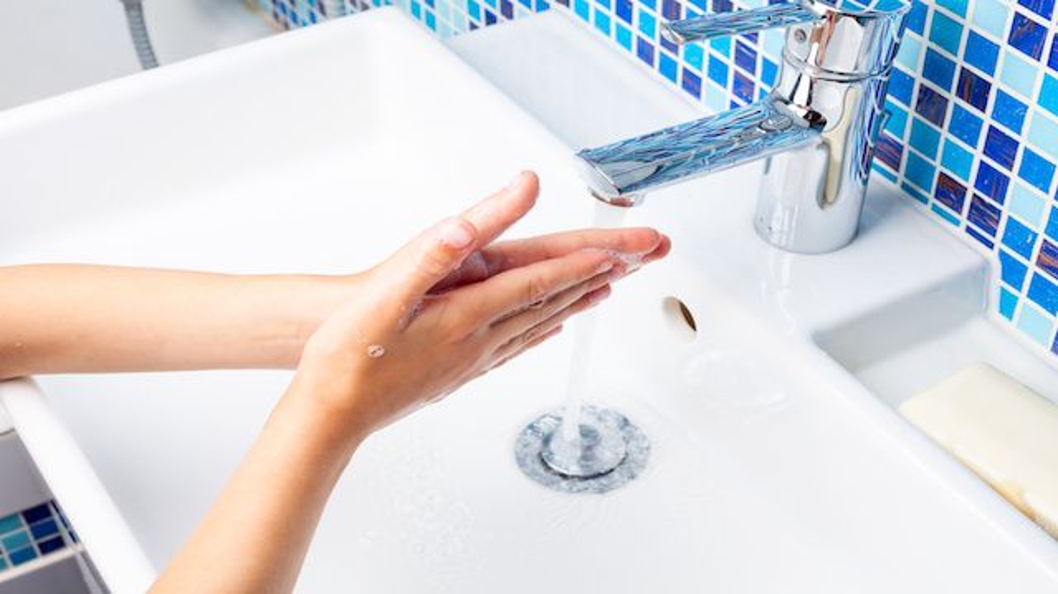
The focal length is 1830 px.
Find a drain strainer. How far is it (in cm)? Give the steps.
Location: (590, 460)
Edges: (514, 454), (648, 450)
Apparent size = sqrt((648 - 514)^2 + (454 - 450)^2) = 134 px
Physical size ≈ 6.0 cm
Depth = focal length * physical size / apparent size = 1830 * 6.0 / 134 = 81.9 cm
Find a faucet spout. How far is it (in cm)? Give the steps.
Location: (696, 149)
Edges: (584, 176), (822, 119)
Apparent size = sqrt((822 - 584)^2 + (176 - 119)^2) = 245 px
Physical size ≈ 10.1 cm
Depth = focal length * physical size / apparent size = 1830 * 10.1 / 245 = 75.4 cm
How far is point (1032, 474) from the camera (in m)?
0.717
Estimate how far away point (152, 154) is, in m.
0.938
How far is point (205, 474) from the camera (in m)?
0.808
